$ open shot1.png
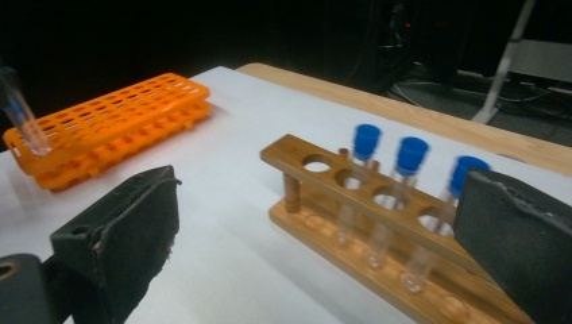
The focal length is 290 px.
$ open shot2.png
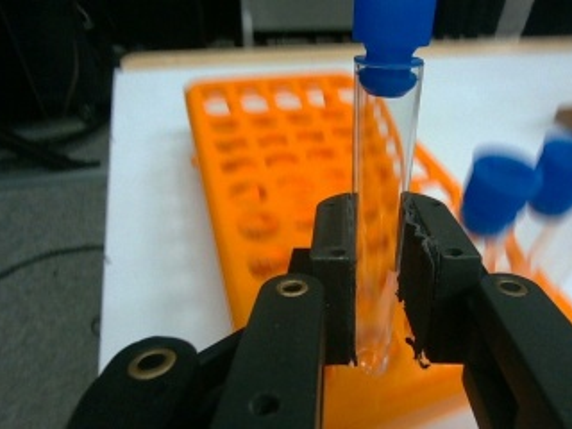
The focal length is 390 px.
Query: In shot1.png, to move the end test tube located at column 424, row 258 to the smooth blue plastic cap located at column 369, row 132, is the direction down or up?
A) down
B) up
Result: B)
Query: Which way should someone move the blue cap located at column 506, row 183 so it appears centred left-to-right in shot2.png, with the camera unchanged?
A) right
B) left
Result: B)
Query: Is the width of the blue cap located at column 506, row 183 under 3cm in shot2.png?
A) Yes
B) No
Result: A)
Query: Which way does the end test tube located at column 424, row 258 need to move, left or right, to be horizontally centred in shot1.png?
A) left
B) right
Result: A)
